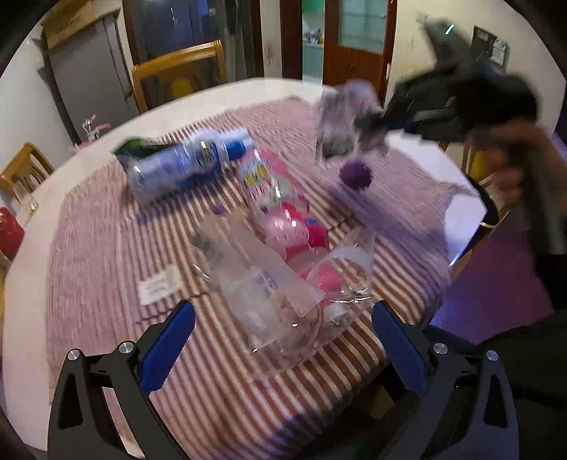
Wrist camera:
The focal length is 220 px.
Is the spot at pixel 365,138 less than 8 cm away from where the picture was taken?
nope

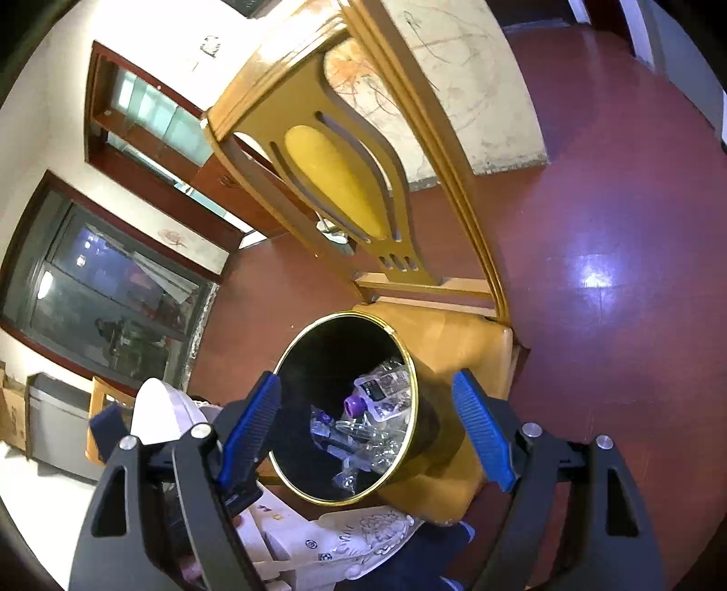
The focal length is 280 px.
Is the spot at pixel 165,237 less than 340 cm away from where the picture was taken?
yep

